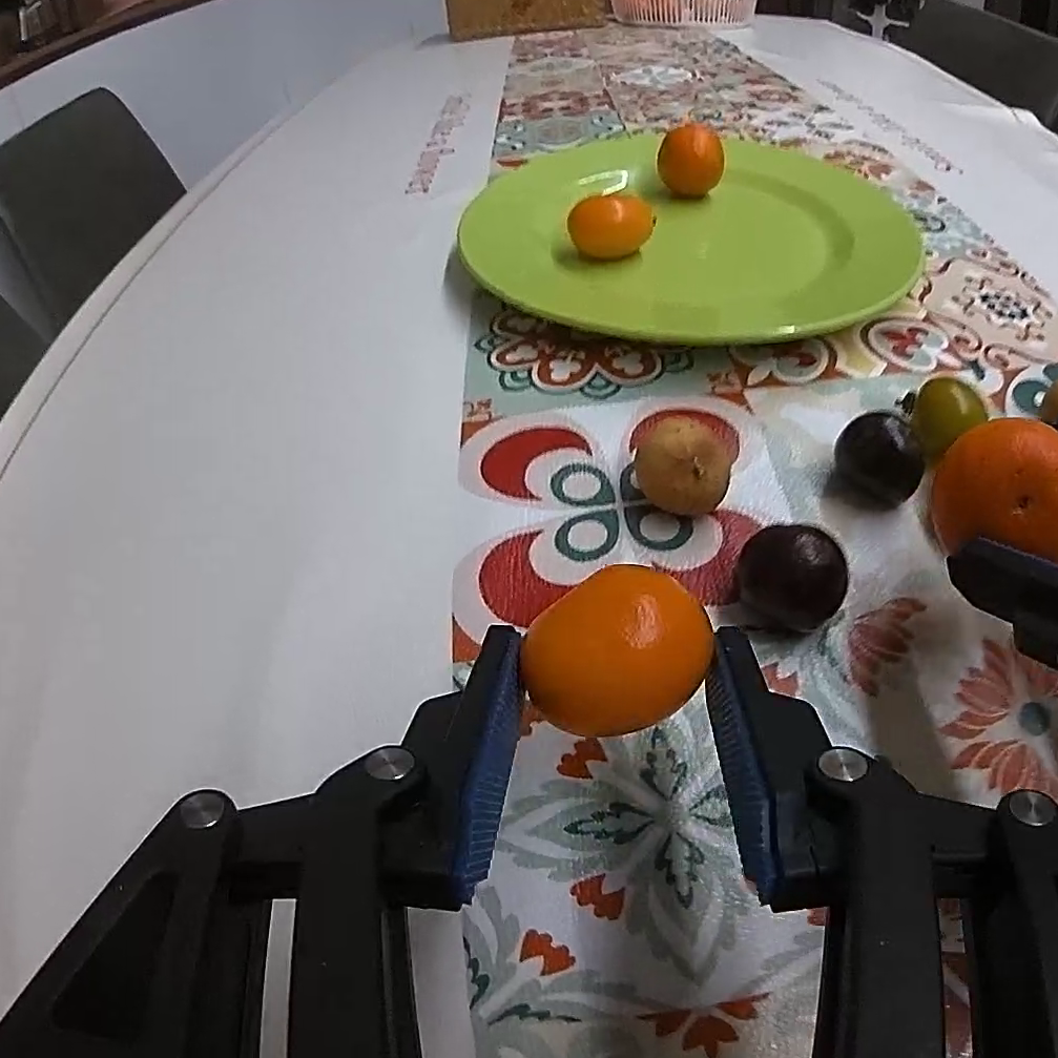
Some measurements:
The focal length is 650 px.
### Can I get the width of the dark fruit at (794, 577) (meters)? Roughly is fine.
0.03 meters

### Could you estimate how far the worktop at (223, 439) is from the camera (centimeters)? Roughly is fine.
22 centimeters from the camera.

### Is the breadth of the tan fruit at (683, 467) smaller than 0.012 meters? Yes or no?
no

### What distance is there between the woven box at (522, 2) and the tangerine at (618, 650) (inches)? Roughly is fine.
Somewhere around 42 inches.

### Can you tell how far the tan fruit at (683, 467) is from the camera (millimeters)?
The tan fruit at (683, 467) sits about 174 millimeters away.

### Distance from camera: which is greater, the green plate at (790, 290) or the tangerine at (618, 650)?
The green plate is deeper.

